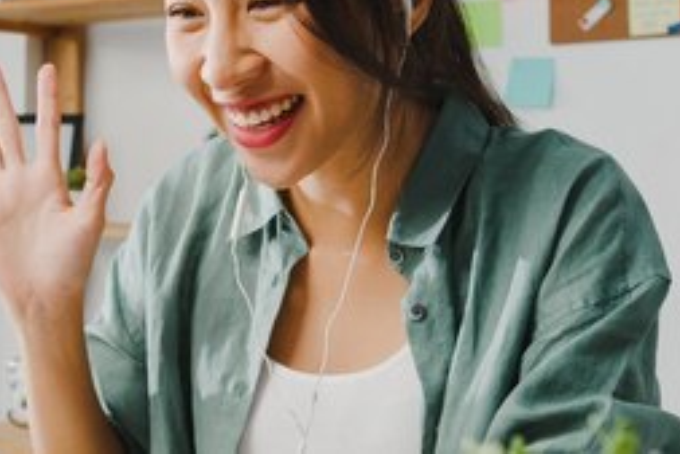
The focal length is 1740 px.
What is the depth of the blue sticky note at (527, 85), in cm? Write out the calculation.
Edges: (530, 56), (530, 109)
Real span ≈ 8.4 cm
Apparent span = 109 − 56 = 53 px
Depth = focal length × real span / apparent span = 1740 × 8.4 / 53 = 275.8 cm
